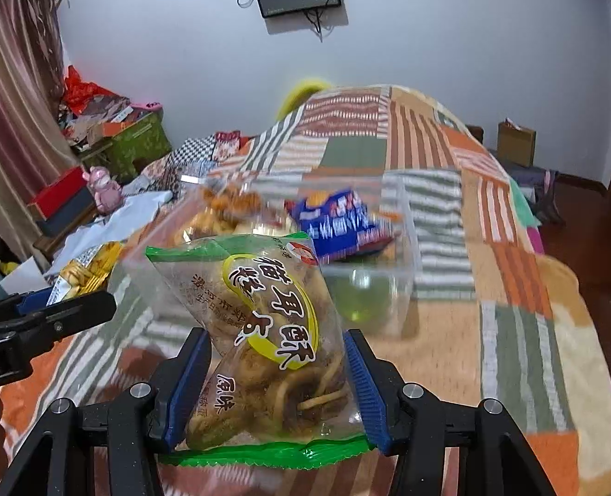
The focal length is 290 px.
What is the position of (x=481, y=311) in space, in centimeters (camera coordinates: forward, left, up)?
(21.5, -15.8, -5.2)

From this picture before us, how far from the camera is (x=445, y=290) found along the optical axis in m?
0.244

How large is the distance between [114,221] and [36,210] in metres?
0.427

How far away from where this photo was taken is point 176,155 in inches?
40.60

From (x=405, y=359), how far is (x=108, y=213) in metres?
1.158

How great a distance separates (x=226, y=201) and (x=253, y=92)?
1470 mm

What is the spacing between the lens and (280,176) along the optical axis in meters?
0.446

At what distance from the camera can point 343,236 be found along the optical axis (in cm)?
23.7

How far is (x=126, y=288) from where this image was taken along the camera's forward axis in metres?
0.315

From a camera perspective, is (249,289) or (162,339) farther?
(162,339)

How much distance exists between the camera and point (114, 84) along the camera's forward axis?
1.437 metres

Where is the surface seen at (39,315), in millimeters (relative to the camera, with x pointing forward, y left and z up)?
(87, 124, -30)

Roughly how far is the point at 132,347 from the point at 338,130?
500mm

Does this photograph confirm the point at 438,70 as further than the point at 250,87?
No

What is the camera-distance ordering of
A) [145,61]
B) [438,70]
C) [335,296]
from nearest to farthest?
1. [335,296]
2. [438,70]
3. [145,61]

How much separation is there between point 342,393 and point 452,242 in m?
0.269

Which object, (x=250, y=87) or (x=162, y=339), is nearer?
(x=162, y=339)

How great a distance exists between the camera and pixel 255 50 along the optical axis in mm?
1270

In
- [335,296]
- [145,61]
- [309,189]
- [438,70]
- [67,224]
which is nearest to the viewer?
[335,296]

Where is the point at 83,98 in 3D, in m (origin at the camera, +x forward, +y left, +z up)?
(1.352, 1.511, 1.110)

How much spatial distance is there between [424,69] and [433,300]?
57.12 inches

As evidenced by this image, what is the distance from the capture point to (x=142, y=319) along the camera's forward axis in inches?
10.85

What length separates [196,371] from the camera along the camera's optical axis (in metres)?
0.081
